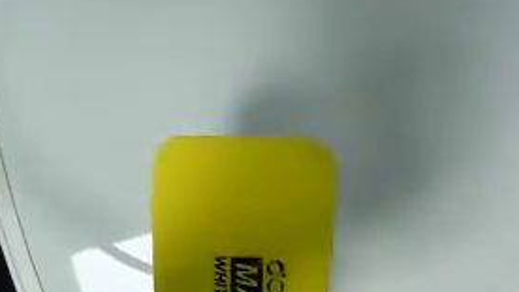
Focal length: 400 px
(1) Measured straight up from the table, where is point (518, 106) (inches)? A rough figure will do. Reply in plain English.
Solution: It's 0 in up.
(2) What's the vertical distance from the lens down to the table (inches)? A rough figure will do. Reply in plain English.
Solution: It's 8 in up.
